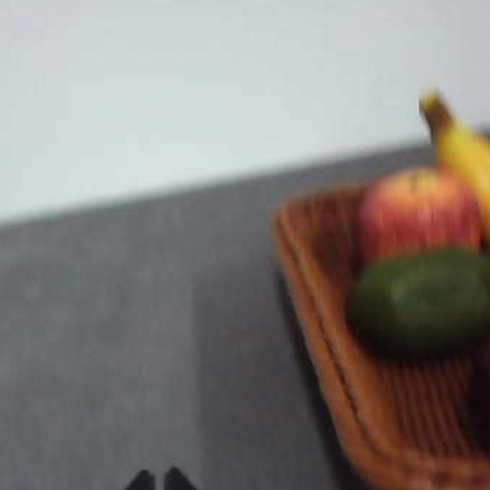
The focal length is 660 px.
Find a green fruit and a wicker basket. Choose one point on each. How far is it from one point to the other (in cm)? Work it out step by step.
Green fruit: at (429, 301), depth ≈ 31.4 cm
Wicker basket: at (397, 410), depth ≈ 31.0 cm
Offset across the image ≈ 5.4 cm
Depth offset = 31.4 - 31.0 = 0.4 cm
Straight-line distance = sqrt(offset across the image^2 + depth offset^2) = sqrt(5.4^2 + 0.4^2) = 5.4 cm
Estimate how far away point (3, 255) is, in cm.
65.2
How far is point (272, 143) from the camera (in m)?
0.71
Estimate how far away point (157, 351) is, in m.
0.43
